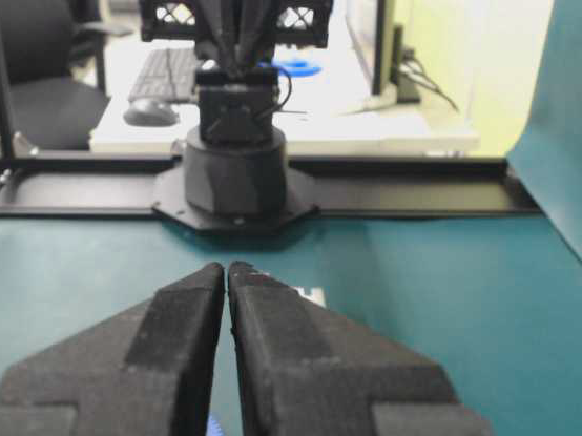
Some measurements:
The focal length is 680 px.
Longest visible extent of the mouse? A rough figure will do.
About 7 cm.
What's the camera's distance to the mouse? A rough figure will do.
About 104 cm.
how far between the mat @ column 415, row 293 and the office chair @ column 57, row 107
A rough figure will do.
About 137 cm.
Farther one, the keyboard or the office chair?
The office chair.
